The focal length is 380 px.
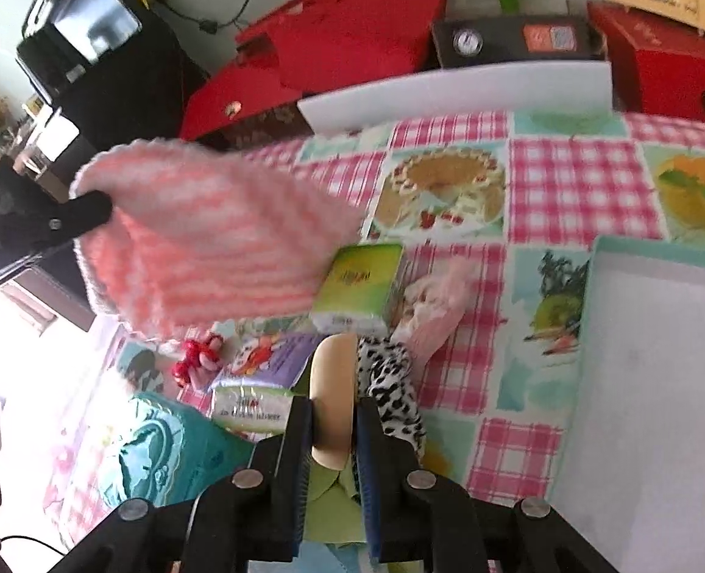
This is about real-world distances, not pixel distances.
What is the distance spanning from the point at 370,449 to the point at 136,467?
14.5 centimetres

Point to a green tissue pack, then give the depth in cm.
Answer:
(362,284), 23.2 cm

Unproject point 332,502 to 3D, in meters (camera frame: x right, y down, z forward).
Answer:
(-0.009, 0.111, 0.169)

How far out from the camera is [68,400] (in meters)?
0.361

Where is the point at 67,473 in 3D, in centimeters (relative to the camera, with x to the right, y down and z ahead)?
(-32.1, 20.9, 29.4)

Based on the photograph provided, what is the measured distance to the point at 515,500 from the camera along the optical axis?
0.157 m

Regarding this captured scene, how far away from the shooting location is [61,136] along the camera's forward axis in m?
0.720

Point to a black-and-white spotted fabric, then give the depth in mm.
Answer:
[391, 386], 175 mm

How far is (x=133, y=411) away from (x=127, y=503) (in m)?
0.153

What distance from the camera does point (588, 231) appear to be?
228 millimetres

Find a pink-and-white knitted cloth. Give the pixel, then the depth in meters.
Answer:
[211,238], 0.191 meters

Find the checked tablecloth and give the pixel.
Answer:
[565,171]

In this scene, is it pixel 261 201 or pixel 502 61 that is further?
pixel 502 61

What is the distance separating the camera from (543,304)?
216 millimetres

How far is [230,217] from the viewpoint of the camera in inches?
7.41

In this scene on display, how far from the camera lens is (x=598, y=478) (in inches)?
5.59

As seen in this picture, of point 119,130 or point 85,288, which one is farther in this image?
point 85,288

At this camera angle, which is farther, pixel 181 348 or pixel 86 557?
pixel 181 348

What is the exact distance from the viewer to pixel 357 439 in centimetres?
10.8

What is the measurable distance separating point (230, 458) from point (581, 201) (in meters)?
0.294

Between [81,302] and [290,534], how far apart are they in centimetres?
81.3

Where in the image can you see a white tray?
(687, 398)
